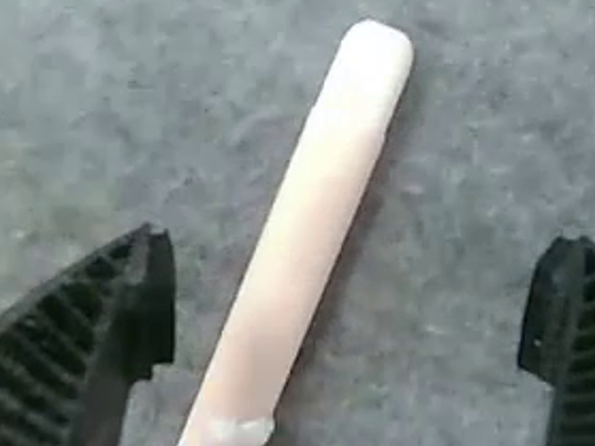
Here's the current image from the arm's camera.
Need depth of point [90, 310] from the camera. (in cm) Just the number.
12.0

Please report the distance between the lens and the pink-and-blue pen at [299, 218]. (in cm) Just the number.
14.5

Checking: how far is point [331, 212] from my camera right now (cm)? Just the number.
14.5

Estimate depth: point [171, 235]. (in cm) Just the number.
15.3

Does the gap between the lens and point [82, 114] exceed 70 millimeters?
yes

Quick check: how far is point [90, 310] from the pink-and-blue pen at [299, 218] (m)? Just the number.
0.038

